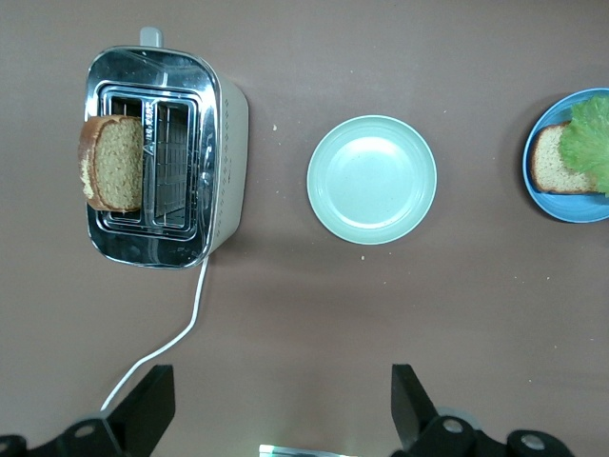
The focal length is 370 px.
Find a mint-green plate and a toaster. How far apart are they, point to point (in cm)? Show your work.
Mint-green plate: at (371, 176), depth ~ 58.2 cm
Toaster: at (191, 109), depth ~ 40.1 cm
Offset across the image ~ 23.2 cm
Depth offset = 58.2 - 40.1 = 18.1 cm
Distance = sqrt(offset across the image**2 + depth offset**2) = sqrt(23.2**2 + 18.1**2) = 29.4 cm
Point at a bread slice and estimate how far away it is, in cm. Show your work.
Pixel: (110, 159)
Edges: (110, 115), (110, 210)
Apparent span = 210 - 115 = 95 px
Physical span ~ 10.1 cm
Distance from the camera = focal length * physical span / apparent span = 370 * 10.1 / 95 = 39.3 cm
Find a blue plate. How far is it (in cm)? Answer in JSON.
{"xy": [591, 207], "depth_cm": 57.3}
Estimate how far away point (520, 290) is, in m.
0.619
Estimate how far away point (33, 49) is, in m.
0.568
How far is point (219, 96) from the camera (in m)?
0.404
